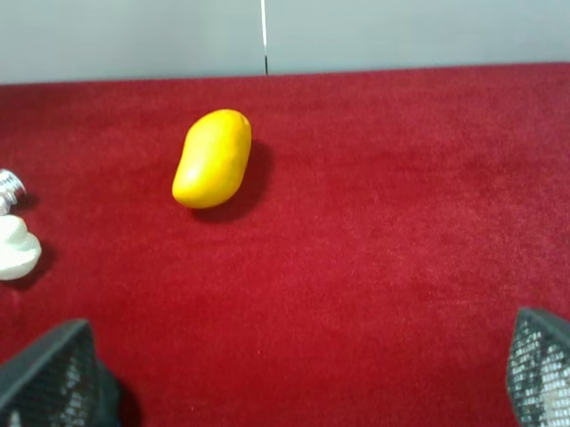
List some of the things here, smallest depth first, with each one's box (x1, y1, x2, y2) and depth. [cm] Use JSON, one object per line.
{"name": "dark green object", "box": [0, 319, 120, 427], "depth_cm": 9.4}
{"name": "dark green object", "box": [507, 308, 570, 427], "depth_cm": 10.3}
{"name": "yellow mango", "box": [172, 109, 251, 208], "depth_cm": 48.4}

